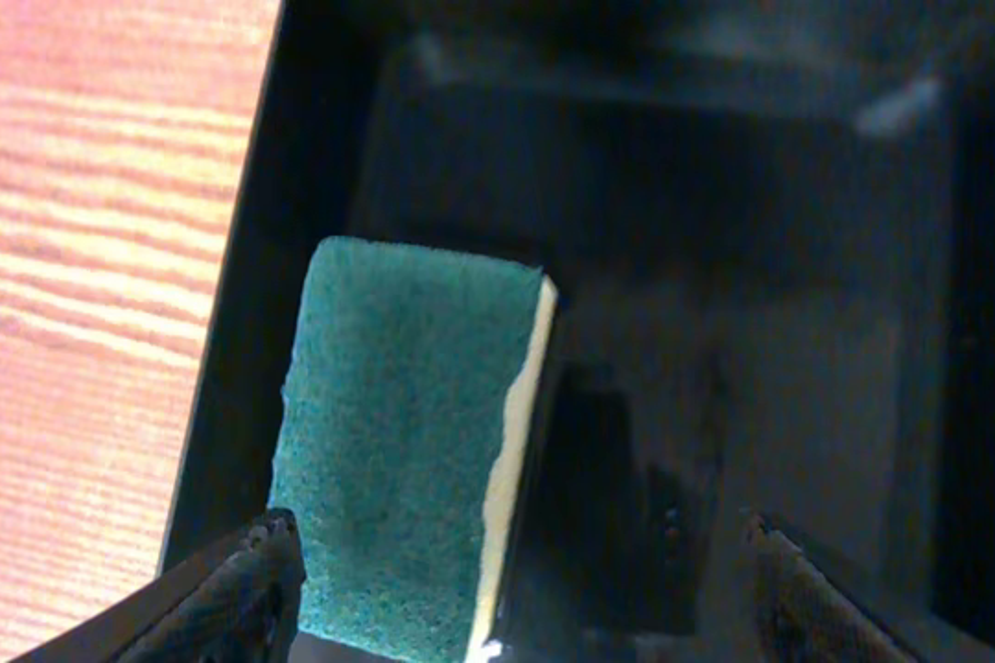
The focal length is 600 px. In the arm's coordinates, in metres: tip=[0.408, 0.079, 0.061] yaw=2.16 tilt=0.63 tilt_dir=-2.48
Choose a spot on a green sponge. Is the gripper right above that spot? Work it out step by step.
Green sponge: at (411, 442)
Where the gripper would land: (530, 501)
Offset right in the image ≈ -0.023 m
Offset up in the image ≈ 0.016 m
Image right, in the arm's axes = (cos(yaw), sin(yaw)) = (cos(2.16), sin(2.16)) = (-0.556, 0.831)
Image up, in the arm's axes = (-sin(yaw), cos(yaw)) = (-0.831, -0.556)
Move = offset right × image right + offset up × image up = -0.023 × (-0.556, 0.831) + 0.016 × (-0.831, -0.556) = (-0.001, -0.028) m
Target = tip + move = (0.408, 0.079) + (-0.001, -0.028) = (0.407, 0.051) m
Distance to move = √((-0.001)² + (-0.028)²) = 0.028 m
Lined up (within 0.02 m)? 0.028 ≥ 0.02, so no
